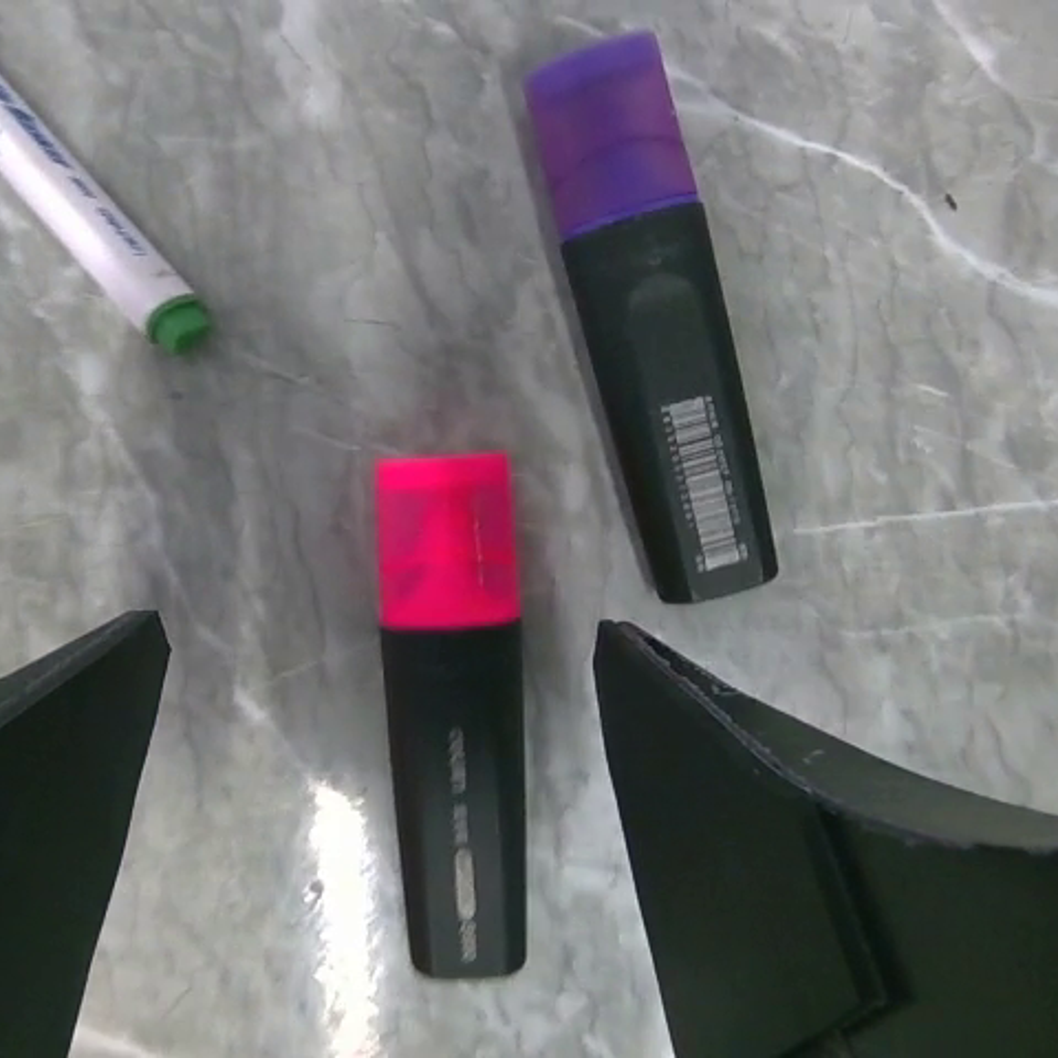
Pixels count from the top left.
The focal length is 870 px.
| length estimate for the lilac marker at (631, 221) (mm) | 104 |
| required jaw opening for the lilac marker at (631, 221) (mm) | 26 |
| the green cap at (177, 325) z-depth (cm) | 16.8 |
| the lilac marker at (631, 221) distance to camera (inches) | 6.2 |
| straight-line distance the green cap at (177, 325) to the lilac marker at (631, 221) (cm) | 8.8 |
